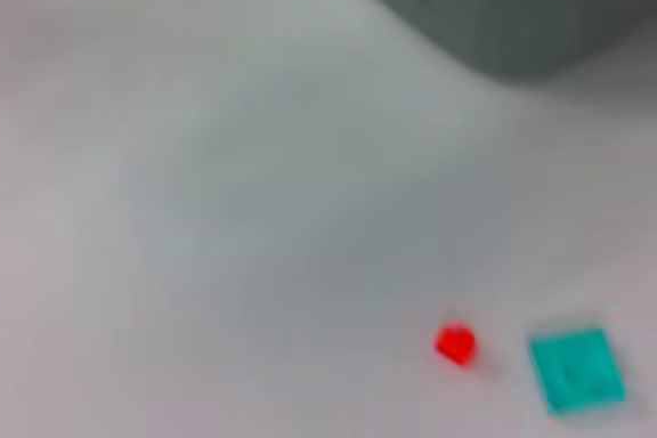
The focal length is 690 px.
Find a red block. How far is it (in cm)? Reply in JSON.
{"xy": [454, 346], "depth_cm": 31.6}
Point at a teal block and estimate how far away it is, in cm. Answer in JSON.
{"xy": [577, 371], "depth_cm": 30.2}
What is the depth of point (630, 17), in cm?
35.6
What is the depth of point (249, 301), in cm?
34.1
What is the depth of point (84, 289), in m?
0.357
